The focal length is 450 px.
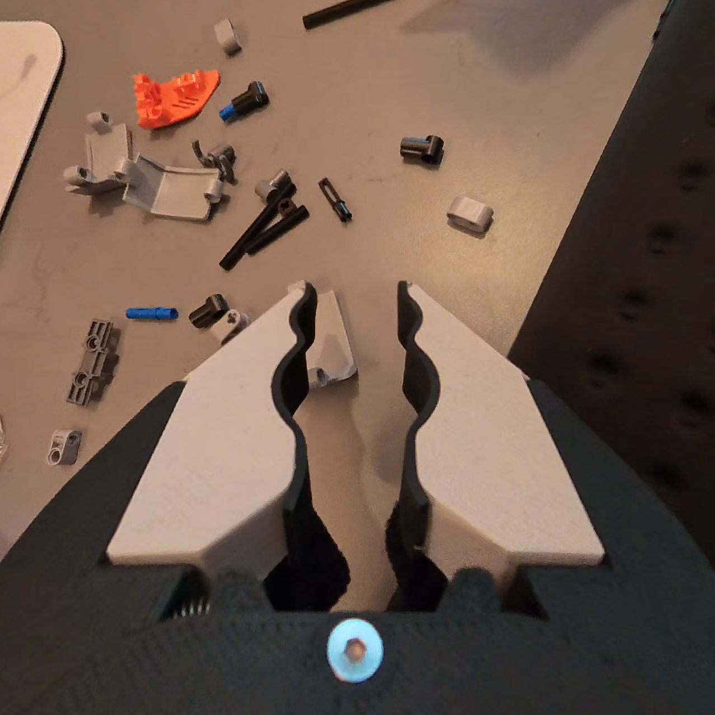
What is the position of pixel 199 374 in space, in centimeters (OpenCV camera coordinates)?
(-3.3, 0.3, 9.6)

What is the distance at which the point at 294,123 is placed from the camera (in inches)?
7.77

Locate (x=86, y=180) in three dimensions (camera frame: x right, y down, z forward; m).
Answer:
(-0.123, -0.081, 0.200)

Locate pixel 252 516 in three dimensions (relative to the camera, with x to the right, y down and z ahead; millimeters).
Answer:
(-16, 23, 68)

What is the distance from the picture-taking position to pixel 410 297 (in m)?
0.122

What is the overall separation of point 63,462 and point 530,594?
200mm

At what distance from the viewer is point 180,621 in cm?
5.3

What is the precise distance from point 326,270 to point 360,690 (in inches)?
5.96

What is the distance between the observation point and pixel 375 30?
19.4 centimetres

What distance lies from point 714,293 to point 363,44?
6.71 inches

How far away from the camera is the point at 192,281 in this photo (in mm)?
198

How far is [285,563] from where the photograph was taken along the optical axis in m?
0.157

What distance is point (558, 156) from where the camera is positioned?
16.4 cm

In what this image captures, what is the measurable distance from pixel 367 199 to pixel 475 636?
16.2cm

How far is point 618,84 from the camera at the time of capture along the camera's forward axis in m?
0.162

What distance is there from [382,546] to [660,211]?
138mm

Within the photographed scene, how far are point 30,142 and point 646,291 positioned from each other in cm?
30.1

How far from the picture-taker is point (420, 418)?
0.287ft
